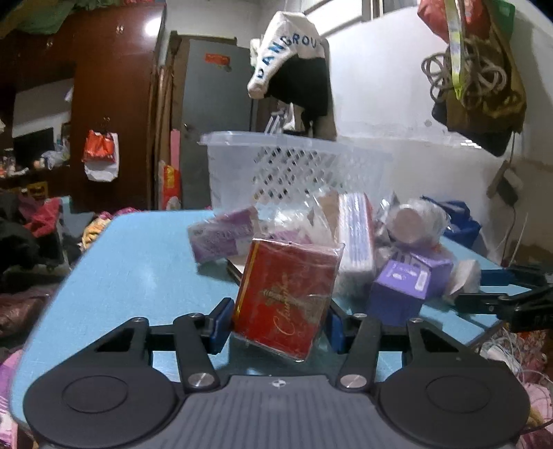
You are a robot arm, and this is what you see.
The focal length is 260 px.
viewer distance to the point at column 324, row 37: 1247 millimetres
further back: the point at column 65, row 256 or the point at column 413, row 240: The point at column 65, row 256
camera-nearest of the point at column 92, row 79 and the point at column 385, row 341: The point at column 385, row 341
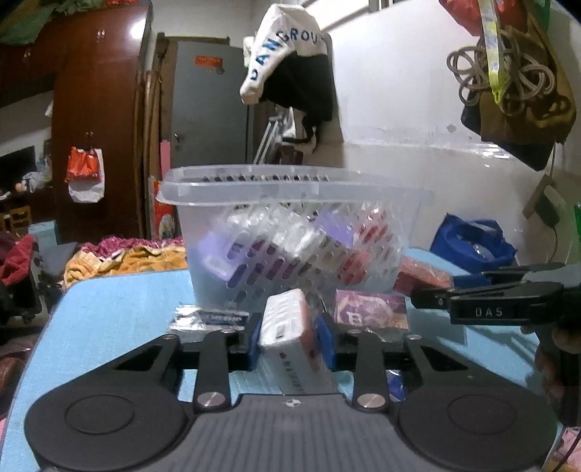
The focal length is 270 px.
viewer distance to the point at column 268, row 268: 232 millimetres
further back: the point at column 146, row 174 or the point at column 319, row 62: The point at column 146, row 174
camera-nearest of the point at column 275, row 138 and the point at column 139, row 216: The point at column 275, row 138
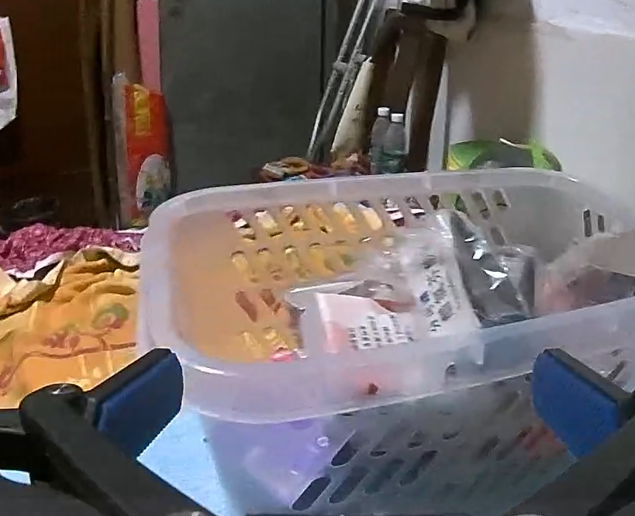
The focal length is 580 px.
viewer distance to the point at column 206, row 296: 333 millimetres
further back: the point at column 416, row 273 or the point at column 4, row 459: The point at column 416, row 273
camera-nearest of the point at column 632, row 60 and the point at column 231, row 400: The point at column 231, row 400
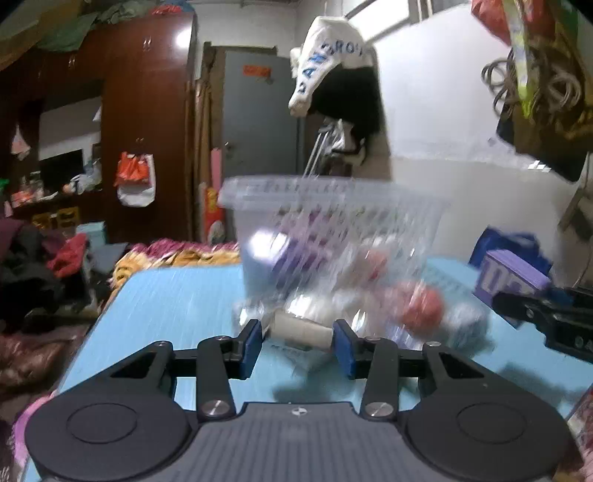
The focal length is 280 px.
viewer distance to the point at column 427, row 240: 328 millimetres
further back: the point at column 164, row 128 or the point at column 265, row 72: The point at column 265, row 72
camera-nearest of the point at column 237, row 292 and the point at column 317, row 150: The point at column 237, row 292
